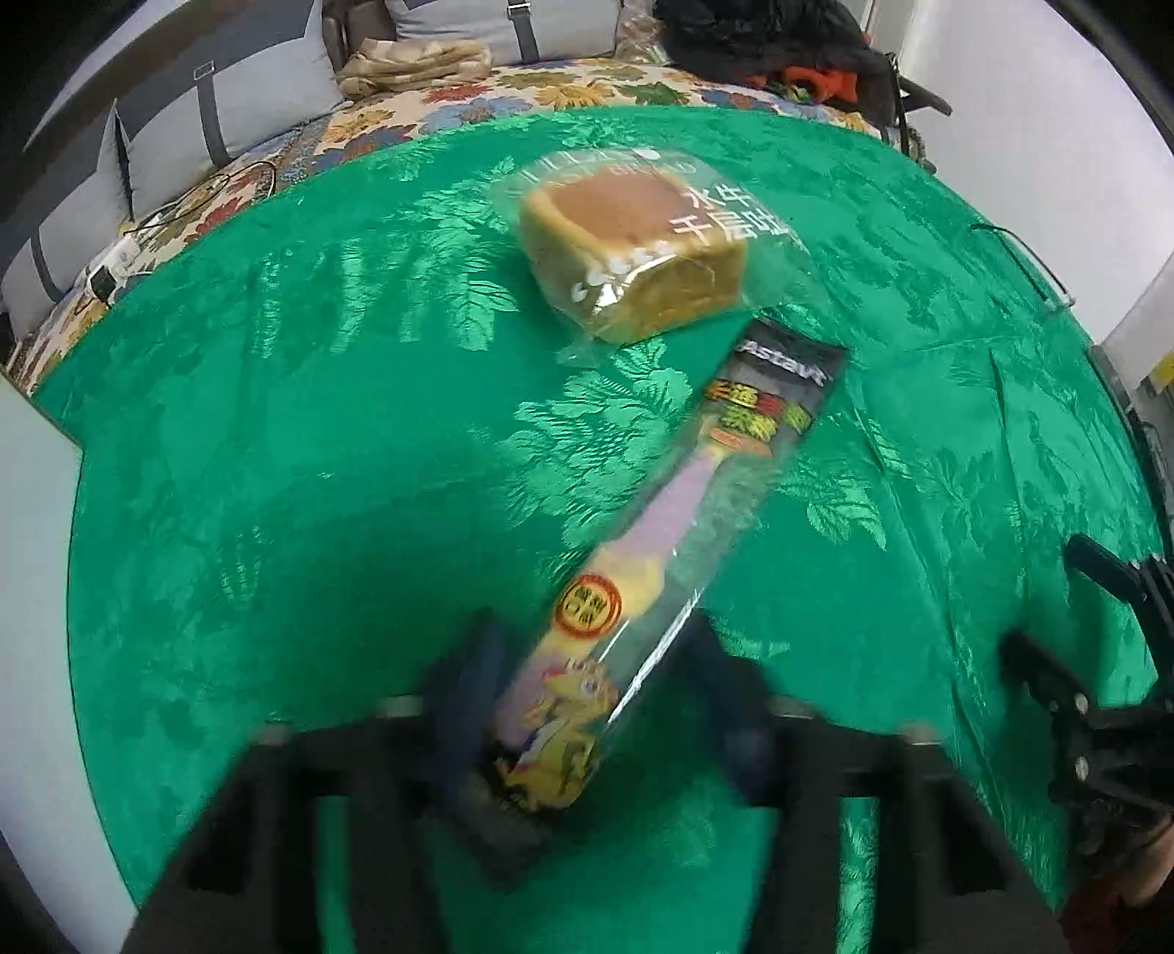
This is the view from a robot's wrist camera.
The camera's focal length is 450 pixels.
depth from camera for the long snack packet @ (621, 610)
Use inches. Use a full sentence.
The z-distance from the camera to the long snack packet @ (621, 610) is 4.4 inches.
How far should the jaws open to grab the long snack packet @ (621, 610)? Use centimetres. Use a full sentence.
The width of the long snack packet @ (621, 610) is 2.8 centimetres.
